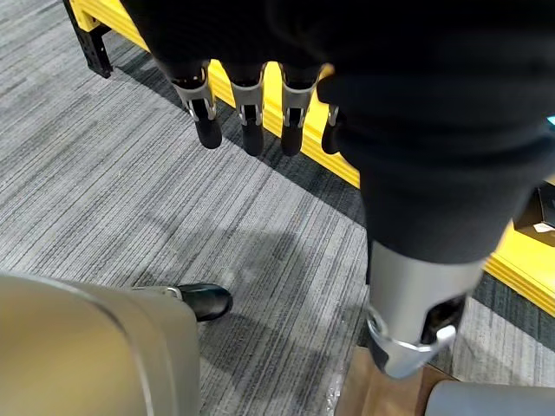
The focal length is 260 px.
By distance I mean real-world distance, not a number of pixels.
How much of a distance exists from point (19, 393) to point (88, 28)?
797mm

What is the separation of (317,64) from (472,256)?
0.234 feet

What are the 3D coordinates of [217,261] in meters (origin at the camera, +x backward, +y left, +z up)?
(-0.550, 0.140, -0.097)

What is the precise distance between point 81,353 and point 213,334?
1.323ft

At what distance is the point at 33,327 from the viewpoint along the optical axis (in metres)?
0.13

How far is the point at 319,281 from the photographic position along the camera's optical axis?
585 millimetres

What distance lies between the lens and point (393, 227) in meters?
0.07

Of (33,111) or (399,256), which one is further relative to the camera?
(33,111)

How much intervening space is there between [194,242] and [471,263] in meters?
0.54

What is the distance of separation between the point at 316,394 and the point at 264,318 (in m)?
0.17

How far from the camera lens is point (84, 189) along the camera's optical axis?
550 mm

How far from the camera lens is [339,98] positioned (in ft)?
0.21

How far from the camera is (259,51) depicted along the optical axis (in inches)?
2.96

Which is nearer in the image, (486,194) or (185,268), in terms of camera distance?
(486,194)

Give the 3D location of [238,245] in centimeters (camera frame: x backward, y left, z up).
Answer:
(-57.0, 10.1, -6.7)

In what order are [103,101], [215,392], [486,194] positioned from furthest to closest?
1. [103,101]
2. [215,392]
3. [486,194]

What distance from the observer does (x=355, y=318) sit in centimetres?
57.6

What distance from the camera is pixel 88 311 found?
0.506 feet

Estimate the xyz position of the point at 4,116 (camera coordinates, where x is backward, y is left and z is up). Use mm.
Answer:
(-562, 606, 213)

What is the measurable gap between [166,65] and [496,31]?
90 millimetres

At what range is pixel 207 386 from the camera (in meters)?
0.48

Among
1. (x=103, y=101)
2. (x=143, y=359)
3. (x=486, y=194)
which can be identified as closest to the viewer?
(x=486, y=194)

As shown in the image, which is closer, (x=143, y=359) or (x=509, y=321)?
(x=143, y=359)
